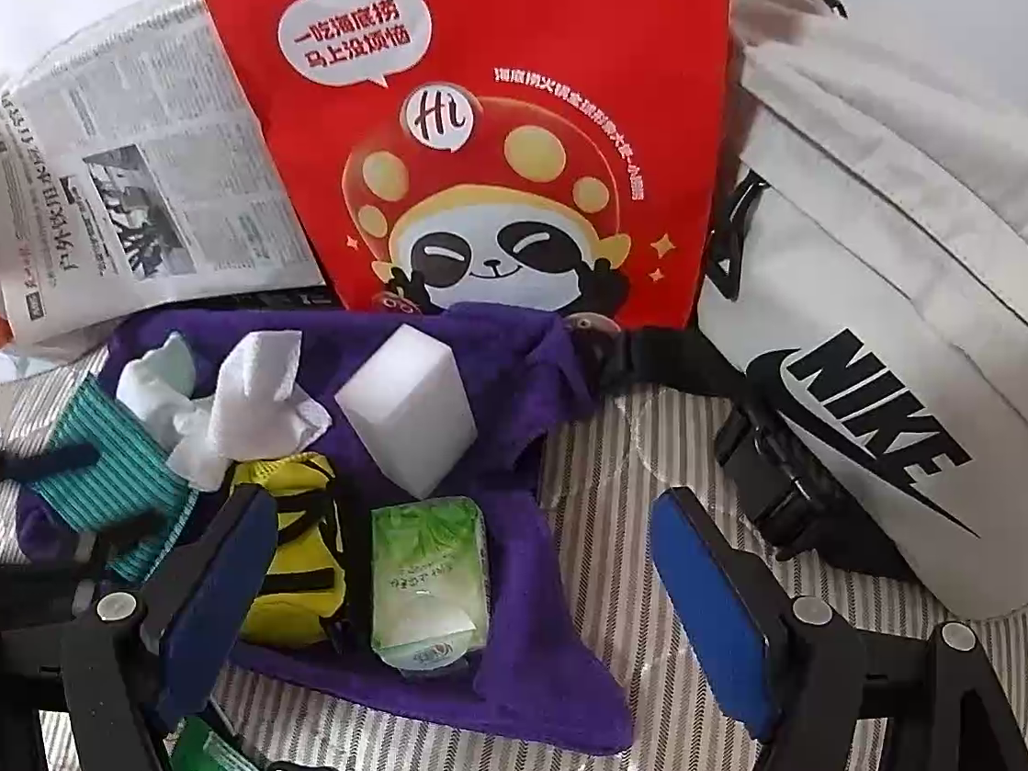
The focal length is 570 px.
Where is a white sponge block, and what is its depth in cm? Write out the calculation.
Location: (408, 414)
Opposite edges: (370, 455), (458, 367)
Size in pixels = √((458 - 370)² + (455 - 367)²) = 124 px
Physical size ≈ 5.7 cm
Distance = focal length · physical size / size in pixels = 570 · 5.7 / 124 = 26.2 cm
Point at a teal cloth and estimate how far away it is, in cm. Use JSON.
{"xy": [109, 480], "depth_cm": 28.8}
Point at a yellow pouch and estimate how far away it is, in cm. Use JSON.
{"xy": [296, 544], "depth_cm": 26.8}
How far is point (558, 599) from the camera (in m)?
0.228
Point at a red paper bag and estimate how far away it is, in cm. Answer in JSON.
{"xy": [480, 84], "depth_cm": 22.9}
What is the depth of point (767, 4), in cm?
19.9
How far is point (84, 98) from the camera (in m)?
0.268
